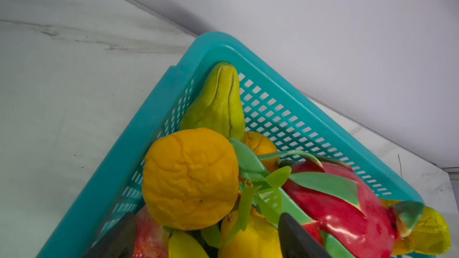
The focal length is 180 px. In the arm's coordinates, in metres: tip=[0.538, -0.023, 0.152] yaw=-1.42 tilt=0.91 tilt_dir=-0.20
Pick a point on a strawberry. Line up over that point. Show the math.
Strawberry: at (150, 248)
Where the gripper would land: (196, 221)
Offset right in the image ≈ -0.017 m
Offset up in the image ≈ -0.024 m
Image right, in the arm's axes = (cos(yaw), sin(yaw)) = (cos(-1.42), sin(-1.42)) = (0.150, -0.989)
Image up, in the arm's axes = (-sin(yaw), cos(yaw)) = (0.989, 0.150)
Move = offset right · image right + offset up · image up = -0.017 · (0.150, -0.989) + (-0.024) · (0.989, 0.150) = (-0.026, 0.013) m
Target = tip + move = (0.538, -0.023) + (-0.026, 0.013) = (0.512, -0.010) m
Distance to move = √((-0.026)² + 0.013²) = 0.029 m
Lined up already (within 0.02 m)? 0.029 ≥ 0.02, so no
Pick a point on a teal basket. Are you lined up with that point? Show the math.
Teal basket: at (282, 114)
Where the gripper would land: (196, 221)
Offset right in the image ≈ 0.109 m
Offset up in the image ≈ 0.092 m
Image right, in the arm's axes = (cos(yaw), sin(yaw)) = (cos(-1.42), sin(-1.42)) = (0.150, -0.989)
Image up, in the arm's axes = (-sin(yaw), cos(yaw)) = (0.989, 0.150)
Move = offset right · image right + offset up · image up = 0.109 · (0.150, -0.989) + 0.092 · (0.989, 0.150) = (0.107, -0.094) m
Target = tip + move = (0.538, -0.023) + (0.107, -0.094) = (0.645, -0.117) m
Distance to move = √(0.107² + (-0.094)²) = 0.142 m
Lined up (within 0.02 m)? 0.142 ≥ 0.02, so no
